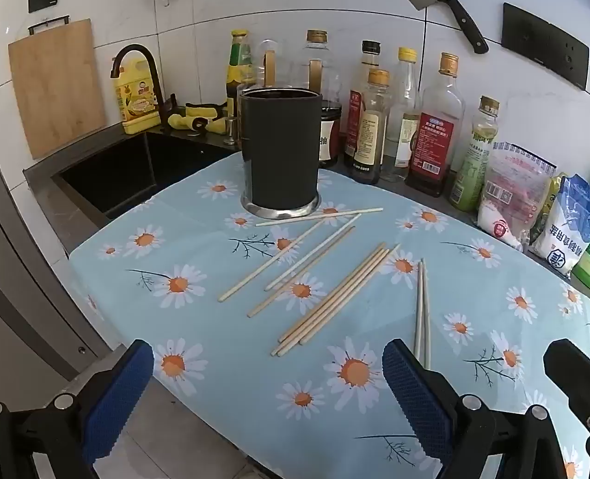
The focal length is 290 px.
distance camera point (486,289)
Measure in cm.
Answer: around 30.6 cm
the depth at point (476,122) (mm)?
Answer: around 371 mm
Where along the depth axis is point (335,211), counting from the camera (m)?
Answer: around 0.414 m
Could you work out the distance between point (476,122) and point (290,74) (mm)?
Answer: around 330 mm
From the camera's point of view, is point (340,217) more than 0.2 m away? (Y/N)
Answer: Y
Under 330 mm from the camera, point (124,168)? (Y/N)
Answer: N
